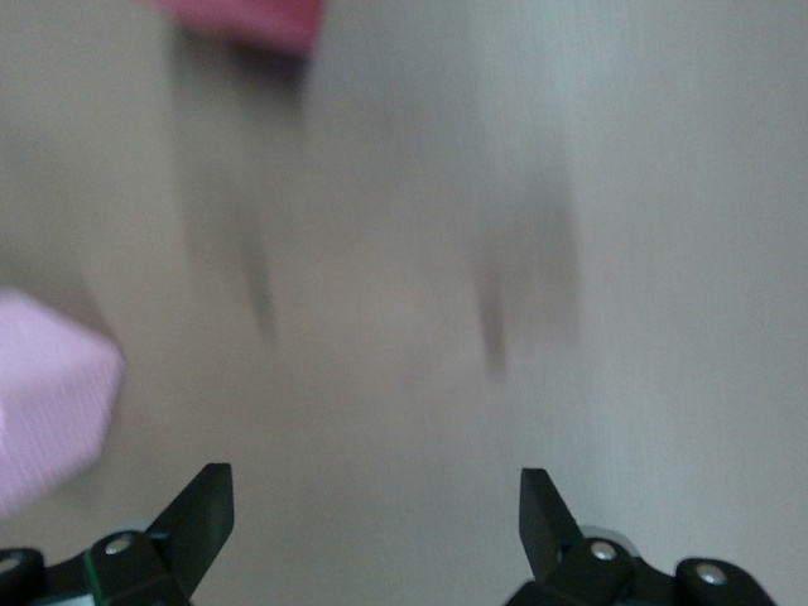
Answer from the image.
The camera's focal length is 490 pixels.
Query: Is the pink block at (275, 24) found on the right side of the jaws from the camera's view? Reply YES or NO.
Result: NO
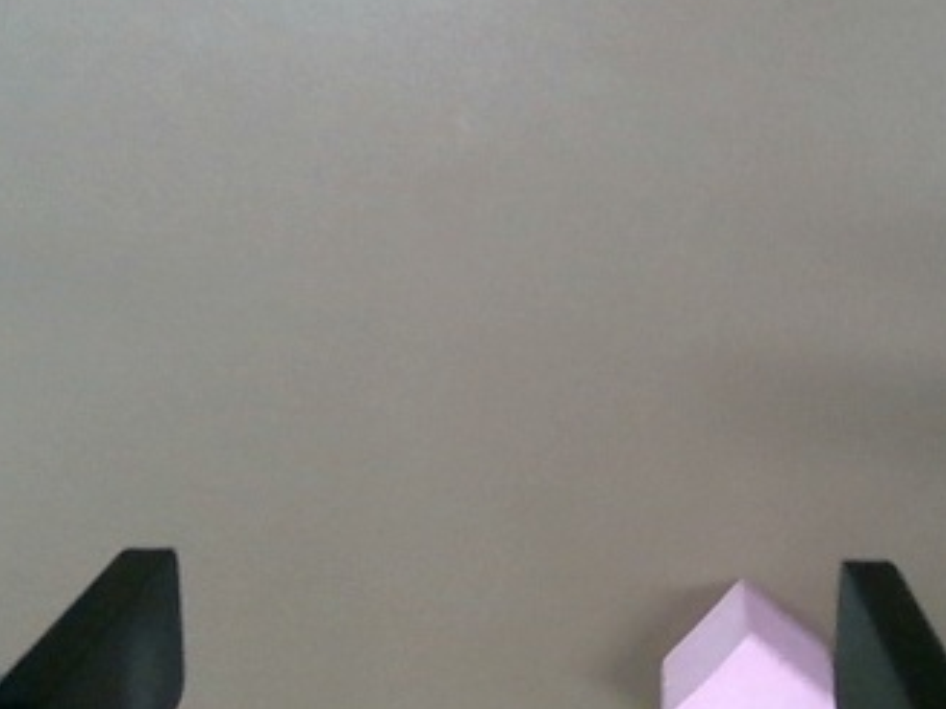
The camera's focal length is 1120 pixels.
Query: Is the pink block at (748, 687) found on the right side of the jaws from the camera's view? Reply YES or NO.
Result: YES
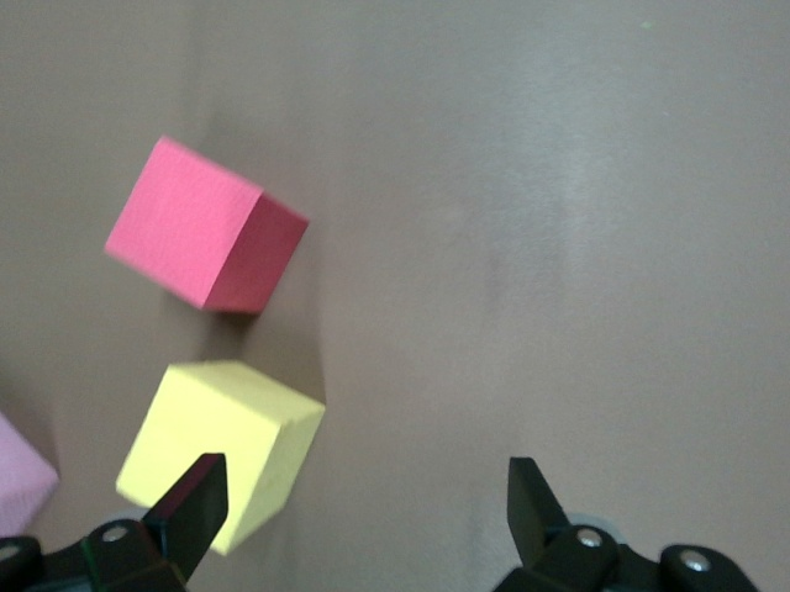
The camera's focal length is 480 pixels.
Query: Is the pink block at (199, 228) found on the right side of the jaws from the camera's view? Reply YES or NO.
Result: NO
